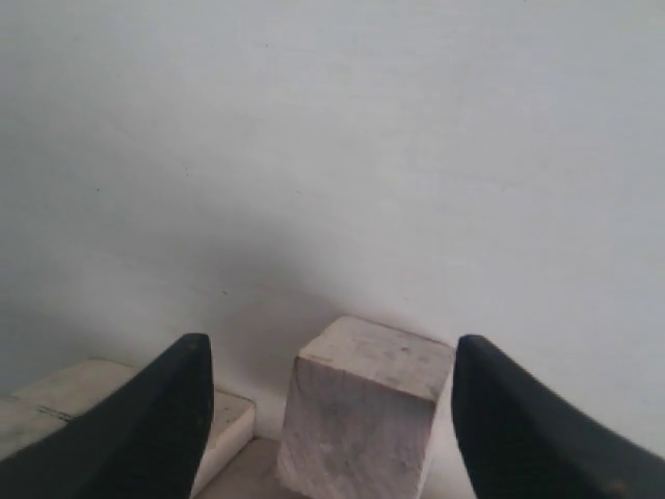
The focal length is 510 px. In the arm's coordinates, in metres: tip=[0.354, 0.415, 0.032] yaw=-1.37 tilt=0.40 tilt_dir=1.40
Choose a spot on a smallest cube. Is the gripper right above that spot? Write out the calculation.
Smallest cube: pixel (364, 415)
Where the gripper would land: (381, 300)
Gap right in the picture ≈ 0.007 m (measured parallel to the ground, though from here the point appears left of the landing spot)
Gap up in the picture ≈ -0.016 m
Picture right, in the arm's axes = (cos(yaw), sin(yaw)) = (cos(-1.37), sin(-1.37)) = (0.199, -0.980)
Picture up, in the arm's axes = (-sin(yaw), cos(yaw)) = (0.980, 0.199)
Move = gap right × picture right + gap up × picture up = 0.007 × (0.199, -0.980) + (-0.016) × (0.980, 0.199) = (-0.014, -0.010) m
Target = tip + move = (0.354, 0.415) + (-0.014, -0.010) = (0.340, 0.405) m
Length of the move = √((-0.014)² + (-0.010)²) = 0.017 m
Lined up (within 0.02 m)? 0.017 < 0.02, so yes
